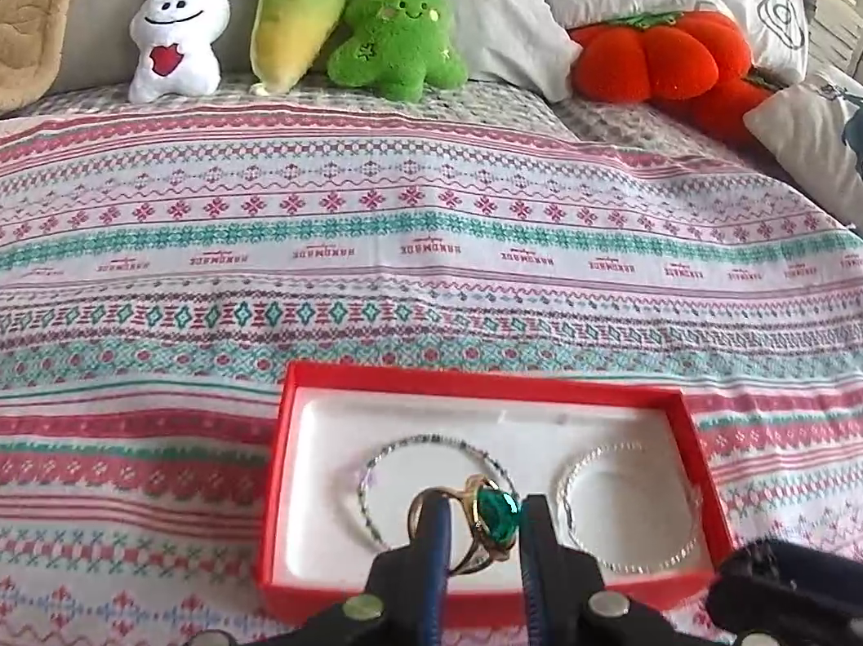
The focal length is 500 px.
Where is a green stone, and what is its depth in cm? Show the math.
Pixel: (496, 506)
Endpoints: (498, 489), (498, 543)
Size in the image = 543 − 489 = 54 px
Real size ≈ 1.4 cm
Depth = focal length × real size ÷ size in the image = 500 × 1.4 ÷ 54 = 13.0 cm
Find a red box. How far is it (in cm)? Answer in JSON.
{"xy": [287, 599], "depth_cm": 14.2}
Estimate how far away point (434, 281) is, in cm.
31.1
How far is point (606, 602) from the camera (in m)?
0.078
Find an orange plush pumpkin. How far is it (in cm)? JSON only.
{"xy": [673, 54], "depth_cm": 59.8}
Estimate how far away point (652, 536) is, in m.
0.195
